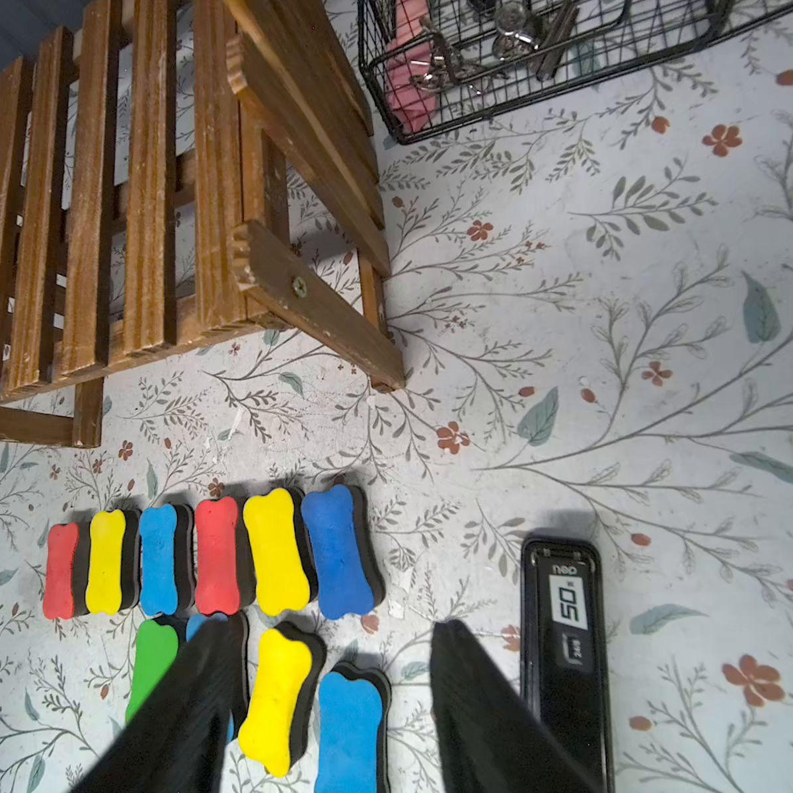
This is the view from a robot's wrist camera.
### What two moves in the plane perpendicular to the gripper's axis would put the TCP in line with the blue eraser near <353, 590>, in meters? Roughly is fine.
right by 0.01 m / down by 0.13 m

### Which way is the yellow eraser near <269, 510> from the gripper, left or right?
left

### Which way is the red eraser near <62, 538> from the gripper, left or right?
left

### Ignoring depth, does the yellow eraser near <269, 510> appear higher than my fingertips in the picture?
yes

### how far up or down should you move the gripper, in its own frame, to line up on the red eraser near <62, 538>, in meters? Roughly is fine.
down by 0.19 m

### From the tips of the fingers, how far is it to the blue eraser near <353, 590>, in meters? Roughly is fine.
0.18 m

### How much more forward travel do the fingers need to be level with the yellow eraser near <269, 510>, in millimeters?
170 mm

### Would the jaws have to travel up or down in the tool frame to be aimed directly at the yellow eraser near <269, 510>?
down

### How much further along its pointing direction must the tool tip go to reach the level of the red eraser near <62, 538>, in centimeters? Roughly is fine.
22 cm

